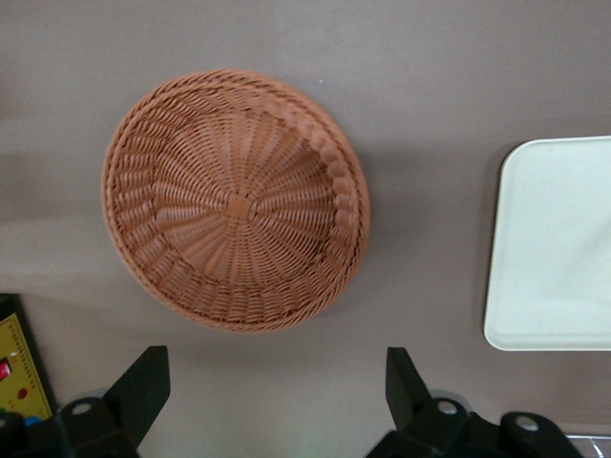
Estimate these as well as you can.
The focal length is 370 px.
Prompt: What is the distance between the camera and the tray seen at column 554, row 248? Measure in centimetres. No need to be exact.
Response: 43 cm

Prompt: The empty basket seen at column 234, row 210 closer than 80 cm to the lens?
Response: Yes

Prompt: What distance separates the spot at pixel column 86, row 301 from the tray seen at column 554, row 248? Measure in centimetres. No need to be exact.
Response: 62 cm

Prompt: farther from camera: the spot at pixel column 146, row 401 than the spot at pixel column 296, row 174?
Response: No

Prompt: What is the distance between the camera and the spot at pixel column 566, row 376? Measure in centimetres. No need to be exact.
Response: 49 cm

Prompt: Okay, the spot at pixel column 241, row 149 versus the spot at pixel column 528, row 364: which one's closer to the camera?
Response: The spot at pixel column 241, row 149

